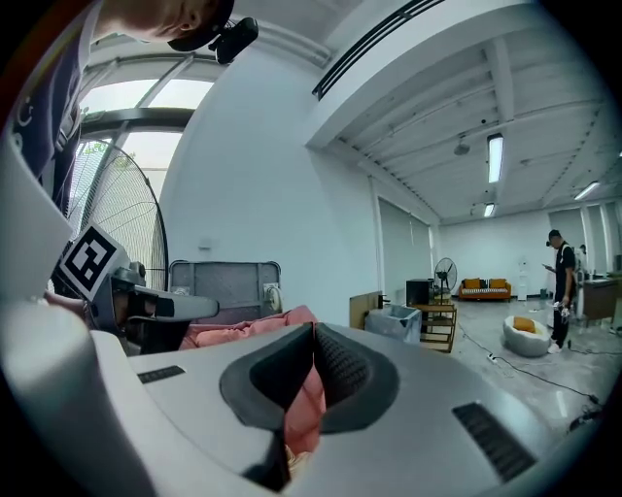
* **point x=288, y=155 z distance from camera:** 1.3 meters
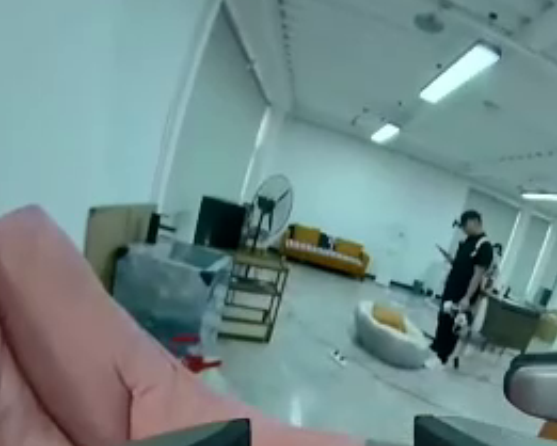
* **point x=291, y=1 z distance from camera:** 2.8 meters
